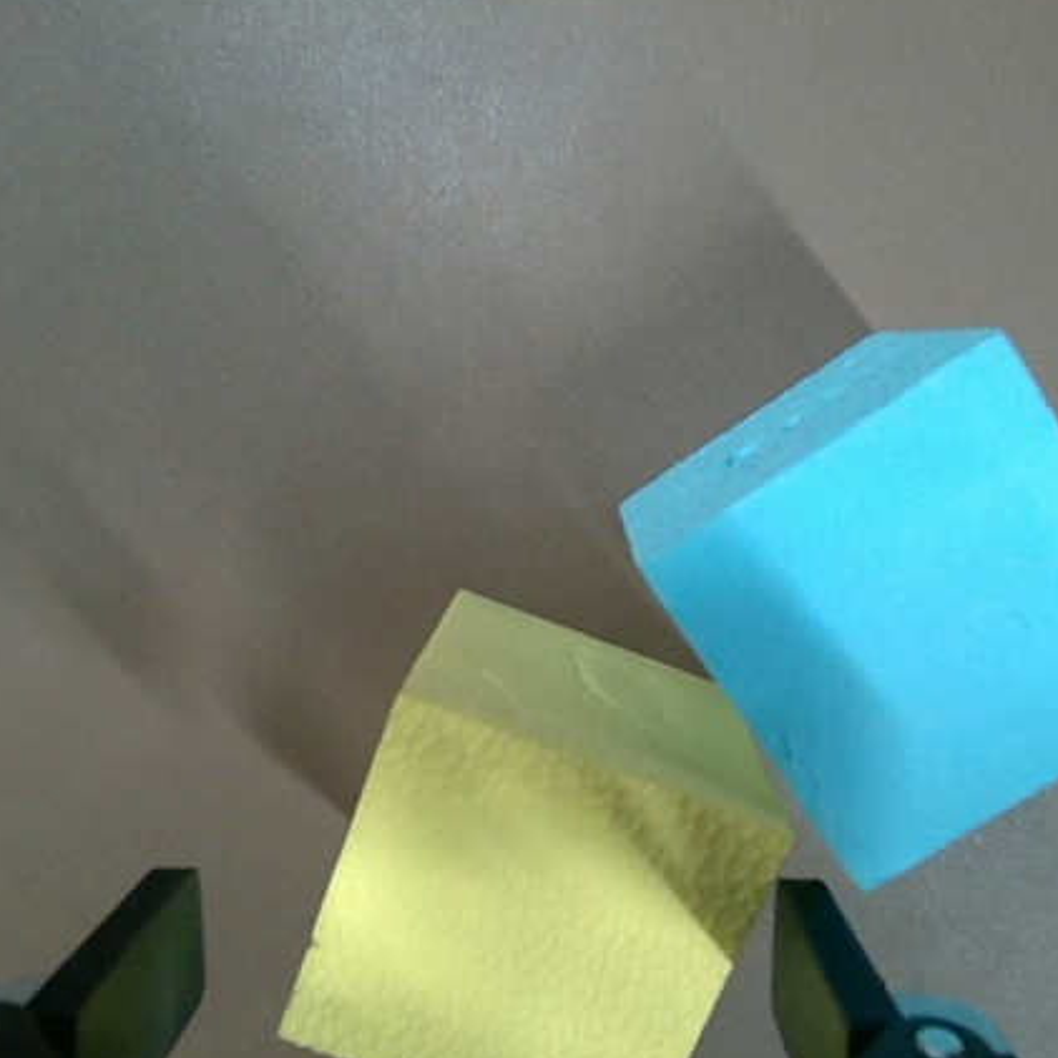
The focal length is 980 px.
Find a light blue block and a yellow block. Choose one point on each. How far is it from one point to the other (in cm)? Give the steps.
Light blue block: pixel (898, 566), depth ≈ 13.0 cm
Yellow block: pixel (569, 843), depth ≈ 13.7 cm
Offset in the image plane ≈ 5.9 cm
Depth offset = 13.7 - 13.0 = 0.7 cm
Straight-line distance = sqrt(offset in the image plane^2 + depth offset^2) = sqrt(5.9^2 + 0.7^2) = 5.9 cm
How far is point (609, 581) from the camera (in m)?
0.20
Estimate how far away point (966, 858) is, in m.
0.21
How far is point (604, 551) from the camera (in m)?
0.20
